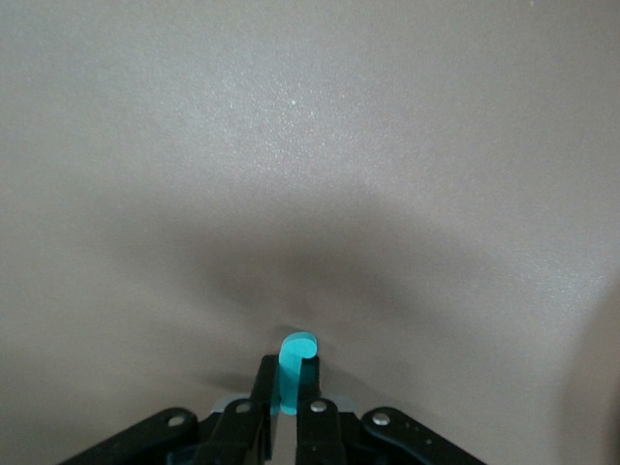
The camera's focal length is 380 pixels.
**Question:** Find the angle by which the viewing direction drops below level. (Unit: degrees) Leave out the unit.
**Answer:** 83

